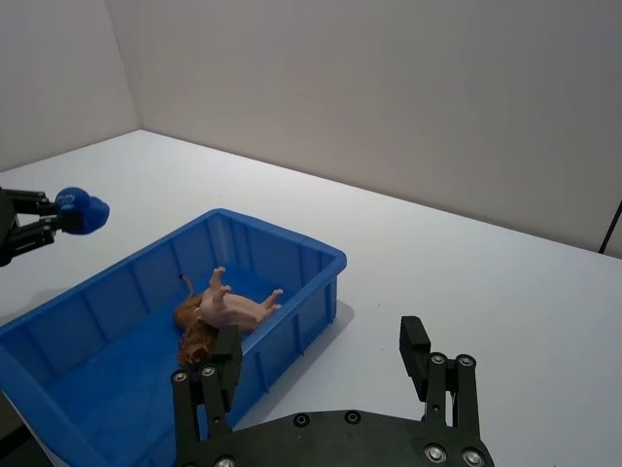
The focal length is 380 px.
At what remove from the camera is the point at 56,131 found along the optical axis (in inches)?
31.48

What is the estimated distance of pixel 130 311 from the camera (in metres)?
0.37

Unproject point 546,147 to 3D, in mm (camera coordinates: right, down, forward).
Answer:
(267, -97, 427)

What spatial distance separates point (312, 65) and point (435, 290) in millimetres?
372

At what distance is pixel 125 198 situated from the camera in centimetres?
63.1

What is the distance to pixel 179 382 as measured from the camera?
0.469ft

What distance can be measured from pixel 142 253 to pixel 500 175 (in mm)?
422

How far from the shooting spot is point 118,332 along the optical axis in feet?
1.20

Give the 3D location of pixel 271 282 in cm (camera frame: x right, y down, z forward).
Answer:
(-4.1, 5.3, 42.2)

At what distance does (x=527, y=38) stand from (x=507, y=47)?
0.02m

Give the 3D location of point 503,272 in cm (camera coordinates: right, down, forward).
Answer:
(21.4, 4.3, 41.9)

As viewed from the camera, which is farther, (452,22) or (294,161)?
(294,161)

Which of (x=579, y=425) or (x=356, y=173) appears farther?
(x=356, y=173)

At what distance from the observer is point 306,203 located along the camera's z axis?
57.4cm

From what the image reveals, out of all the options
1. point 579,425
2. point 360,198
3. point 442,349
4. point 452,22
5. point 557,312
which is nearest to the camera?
point 579,425

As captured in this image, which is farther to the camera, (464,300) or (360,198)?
(360,198)

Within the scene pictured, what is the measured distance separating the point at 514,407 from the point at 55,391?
0.37 meters

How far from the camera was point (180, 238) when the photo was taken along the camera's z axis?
1.299 ft

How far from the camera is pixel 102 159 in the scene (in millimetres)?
780

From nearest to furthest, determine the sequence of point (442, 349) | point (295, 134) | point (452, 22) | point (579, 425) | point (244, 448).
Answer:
point (244, 448), point (579, 425), point (442, 349), point (452, 22), point (295, 134)

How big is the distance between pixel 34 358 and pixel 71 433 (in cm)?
11.8

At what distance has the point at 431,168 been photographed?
1.733 ft
